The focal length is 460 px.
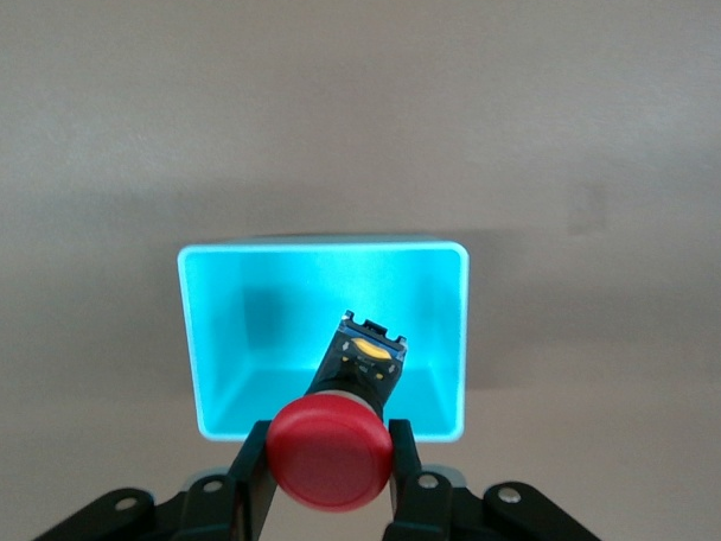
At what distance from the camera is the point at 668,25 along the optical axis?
10.11 inches

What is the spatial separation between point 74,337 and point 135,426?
77 mm

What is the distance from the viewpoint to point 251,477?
4.94 inches

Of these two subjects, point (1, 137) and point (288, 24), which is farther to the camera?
point (1, 137)

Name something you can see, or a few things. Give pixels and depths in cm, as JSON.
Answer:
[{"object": "red button", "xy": [330, 450], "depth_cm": 13.2}, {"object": "cyan tray", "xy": [323, 261], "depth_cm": 29.6}]

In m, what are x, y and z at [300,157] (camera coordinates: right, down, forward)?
(-0.037, -0.069, 0.282)

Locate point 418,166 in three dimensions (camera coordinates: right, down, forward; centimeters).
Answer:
(3.5, -6.3, 28.1)

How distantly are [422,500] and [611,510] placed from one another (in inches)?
12.04

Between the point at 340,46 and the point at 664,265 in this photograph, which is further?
the point at 664,265

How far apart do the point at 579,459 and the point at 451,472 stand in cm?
10.7

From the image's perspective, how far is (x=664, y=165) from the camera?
0.901ft

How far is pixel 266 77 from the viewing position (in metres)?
0.27

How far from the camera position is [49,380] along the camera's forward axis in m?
0.33

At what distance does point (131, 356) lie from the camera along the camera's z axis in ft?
1.04

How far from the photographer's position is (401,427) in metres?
0.15

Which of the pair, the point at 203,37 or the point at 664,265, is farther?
the point at 664,265

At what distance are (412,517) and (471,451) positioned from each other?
0.822 ft

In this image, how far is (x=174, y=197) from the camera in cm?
29.1
